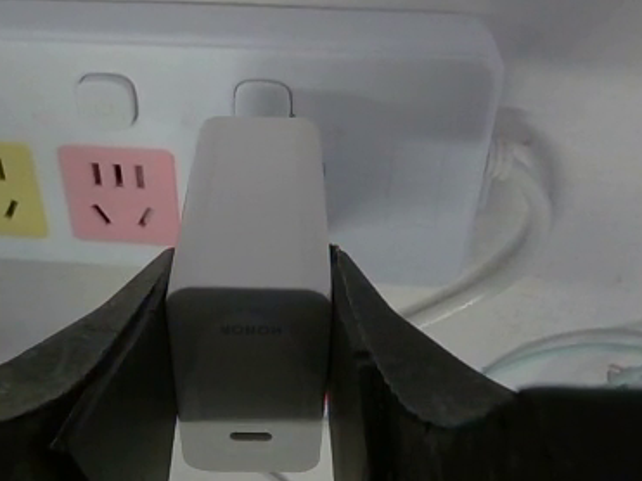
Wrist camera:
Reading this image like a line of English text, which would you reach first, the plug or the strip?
the plug
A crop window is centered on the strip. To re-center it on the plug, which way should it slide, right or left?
left
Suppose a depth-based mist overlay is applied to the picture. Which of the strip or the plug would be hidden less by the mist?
the plug
